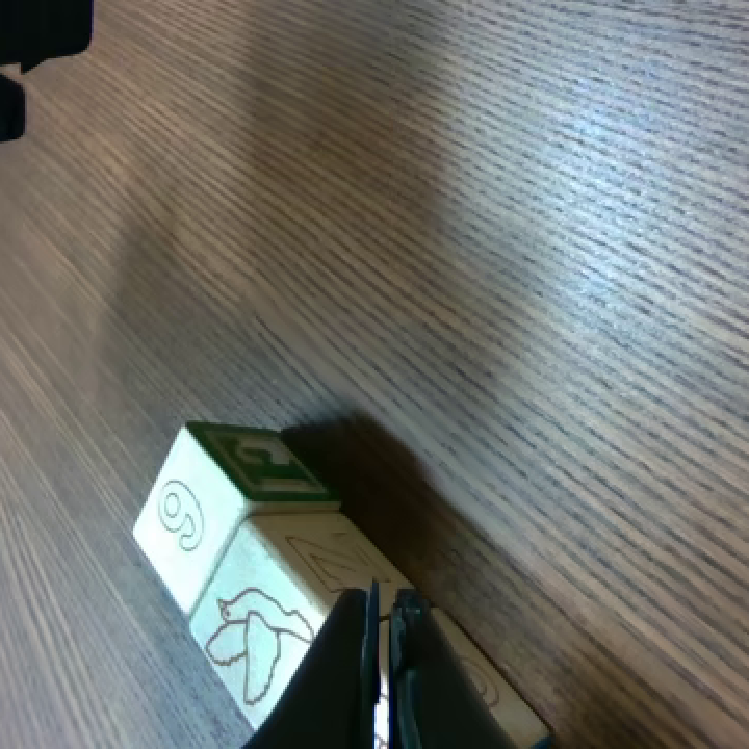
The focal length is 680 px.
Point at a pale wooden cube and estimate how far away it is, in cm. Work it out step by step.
Location: (234, 477)
Endpoints: (144, 550), (285, 450)
Span in pixels = √((285 - 144)² + (550 - 450)²) = 173 px
Real span ≈ 3.7 cm
Distance from the camera = focal length × real span / span in pixels = 680 × 3.7 / 173 = 14.5 cm
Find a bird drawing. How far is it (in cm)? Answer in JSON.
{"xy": [256, 621], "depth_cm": 12.5}
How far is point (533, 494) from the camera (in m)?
0.127
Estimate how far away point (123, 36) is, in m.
0.246
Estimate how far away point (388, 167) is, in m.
0.159
